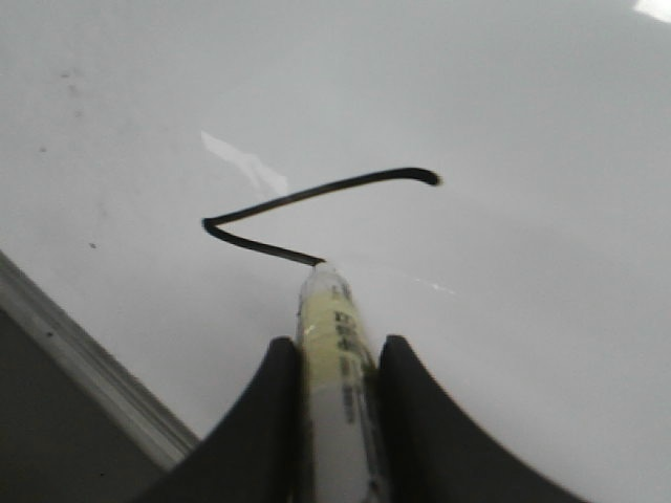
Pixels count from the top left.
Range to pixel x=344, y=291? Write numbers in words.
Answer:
Fifteen centimetres
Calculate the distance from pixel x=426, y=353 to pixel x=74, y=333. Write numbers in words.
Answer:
Fourteen centimetres
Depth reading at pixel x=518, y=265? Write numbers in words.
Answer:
Fourteen centimetres
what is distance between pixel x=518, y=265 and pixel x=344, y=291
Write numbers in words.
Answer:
Five centimetres
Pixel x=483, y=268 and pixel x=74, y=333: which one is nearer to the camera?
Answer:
Pixel x=483, y=268
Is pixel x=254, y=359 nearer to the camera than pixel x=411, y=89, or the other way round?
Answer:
Pixel x=411, y=89
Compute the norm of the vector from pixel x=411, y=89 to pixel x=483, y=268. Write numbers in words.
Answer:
Six centimetres
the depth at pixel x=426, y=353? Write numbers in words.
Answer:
Sixteen centimetres
